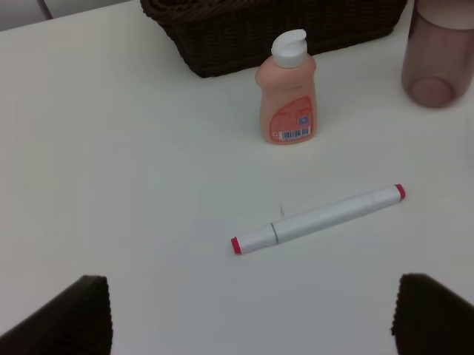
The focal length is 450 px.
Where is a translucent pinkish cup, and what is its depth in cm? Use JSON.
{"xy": [436, 60], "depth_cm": 40.6}
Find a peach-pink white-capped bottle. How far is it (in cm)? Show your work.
Position in the image: (288, 97)
Edge pixels: (259, 87), (314, 87)
Size in the image = 314 − 259 = 55 px
True size ≈ 4.9 cm
Distance = focal length × true size / size in the image = 450 × 4.9 / 55 = 40.1 cm
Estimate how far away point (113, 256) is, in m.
0.392
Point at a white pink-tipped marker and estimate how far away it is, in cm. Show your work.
Position in the image: (318, 217)
Edge pixels: (232, 247), (404, 190)
Size in the image = √((404 − 232)² + (247 − 190)²) = 181 px
True size ≈ 15.6 cm
Distance = focal length × true size / size in the image = 450 × 15.6 / 181 = 38.8 cm
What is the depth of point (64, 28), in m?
0.584
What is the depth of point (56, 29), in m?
0.584
